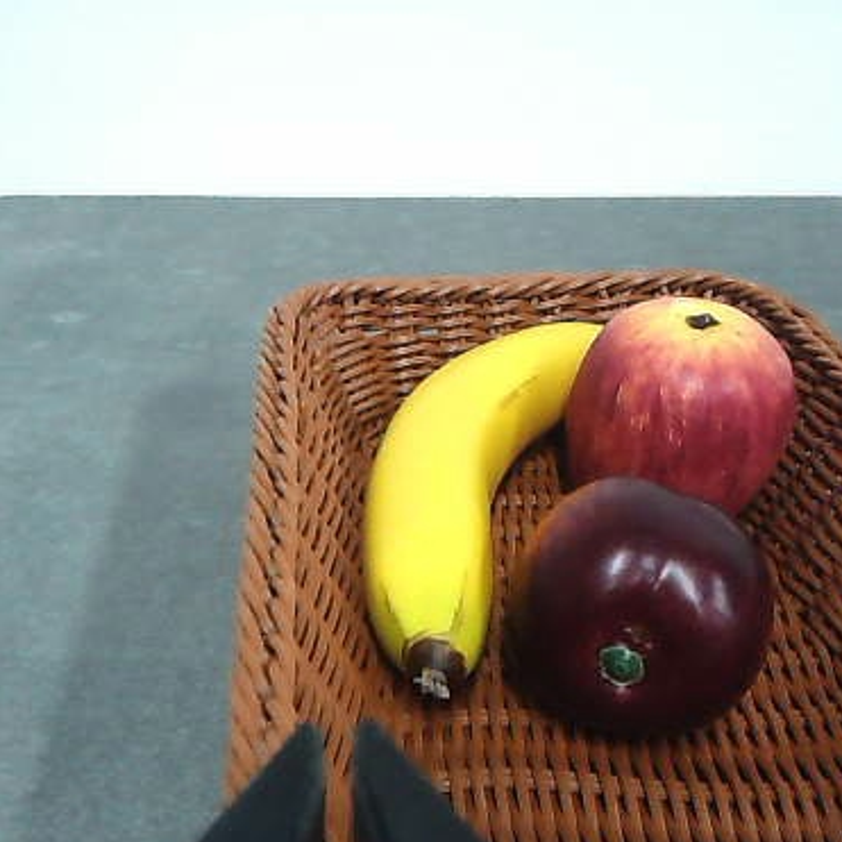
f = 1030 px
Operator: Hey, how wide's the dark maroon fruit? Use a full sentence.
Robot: The real width of the dark maroon fruit is roughly 6.0 cm.
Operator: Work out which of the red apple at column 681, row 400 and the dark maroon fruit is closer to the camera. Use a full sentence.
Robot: Of the red apple at column 681, row 400 and the dark maroon fruit, nearest the camera position is the dark maroon fruit.
